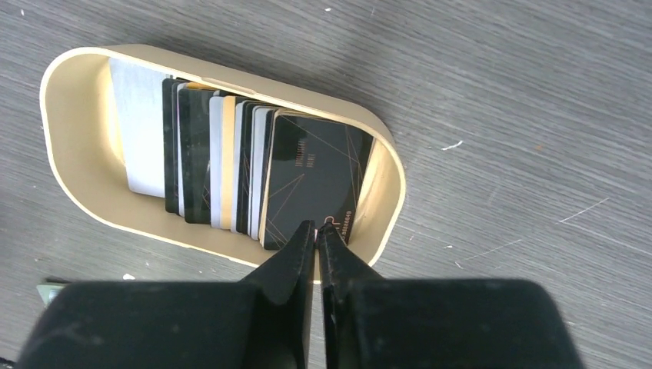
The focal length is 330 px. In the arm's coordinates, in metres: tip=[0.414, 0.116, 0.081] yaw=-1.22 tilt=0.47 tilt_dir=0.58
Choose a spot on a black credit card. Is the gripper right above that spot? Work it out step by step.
Black credit card: pixel (320, 146)
Spot straight below the gripper: (325, 189)
Gap right in the picture ≈ -0.002 m
Gap up in the picture ≈ 0.025 m
Picture right, in the arm's axes = (cos(yaw), sin(yaw)) = (cos(-1.22), sin(-1.22)) = (0.344, -0.939)
Picture up, in the arm's axes = (-sin(yaw), cos(yaw)) = (0.939, 0.344)
Move = gap right * picture right + gap up * picture up = -0.002 * (0.344, -0.939) + 0.025 * (0.939, 0.344) = (0.023, 0.010) m
New position = tip + move = (0.414, 0.116) + (0.023, 0.010) = (0.437, 0.126) m
Length of the move = sqrt(0.023^2 + 0.010^2) = 0.025 m
Lined up (within 0.02 m)? 0.025 >= 0.02, so no
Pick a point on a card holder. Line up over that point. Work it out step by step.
Card holder: pixel (80, 118)
Spot straight below the gripper: (325, 189)
Gap right in the picture ≈ -0.139 m
Gap up in the picture ≈ 0.037 m
Picture right, in the arm's axes = (cos(yaw), sin(yaw)) = (cos(-1.22), sin(-1.22)) = (0.344, -0.939)
Picture up, in the arm's axes = (-sin(yaw), cos(yaw)) = (0.939, 0.344)
Move = gap right * picture right + gap up * picture up = -0.139 * (0.344, -0.939) + 0.037 * (0.939, 0.344) = (-0.013, 0.143) m
New position = tip + move = (0.414, 0.116) + (-0.013, 0.143) = (0.401, 0.259) m
Length of the move = sqrt((-0.013)^2 + 0.143^2) = 0.144 m
Already lined up (within 0.02 m)? 0.144 >= 0.02, so no
